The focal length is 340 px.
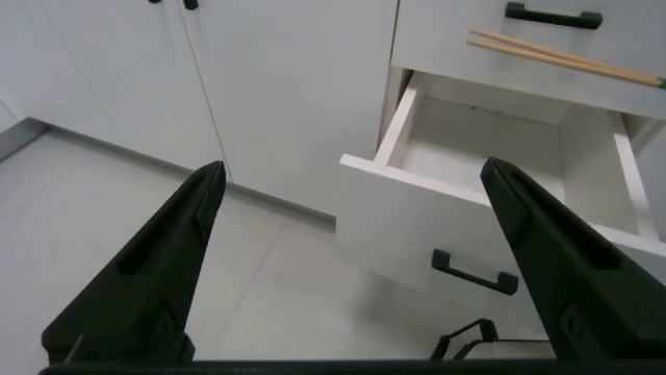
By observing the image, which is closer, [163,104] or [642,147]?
[642,147]

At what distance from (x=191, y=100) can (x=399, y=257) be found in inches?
22.37

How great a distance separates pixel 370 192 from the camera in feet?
1.311

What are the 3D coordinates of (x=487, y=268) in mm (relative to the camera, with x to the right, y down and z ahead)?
(188, 90, 412)

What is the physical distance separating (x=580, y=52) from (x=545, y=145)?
27.3 cm

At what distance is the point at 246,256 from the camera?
0.875 m

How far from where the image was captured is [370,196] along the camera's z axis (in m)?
0.404

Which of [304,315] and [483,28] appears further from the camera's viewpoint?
[304,315]

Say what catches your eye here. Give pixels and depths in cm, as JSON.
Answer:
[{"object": "drawer", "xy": [417, 193], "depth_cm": 37.3}]

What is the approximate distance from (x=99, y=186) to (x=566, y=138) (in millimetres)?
1211

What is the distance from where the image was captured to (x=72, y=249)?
88.5 cm

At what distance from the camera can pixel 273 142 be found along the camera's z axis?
0.737 meters

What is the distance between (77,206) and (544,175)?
1177mm

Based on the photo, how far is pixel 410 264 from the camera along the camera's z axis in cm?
46.9

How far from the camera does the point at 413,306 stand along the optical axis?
2.666ft

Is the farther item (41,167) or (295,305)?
(41,167)

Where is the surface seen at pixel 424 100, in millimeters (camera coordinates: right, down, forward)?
(201, -207, 747)

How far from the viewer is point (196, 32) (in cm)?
61.6
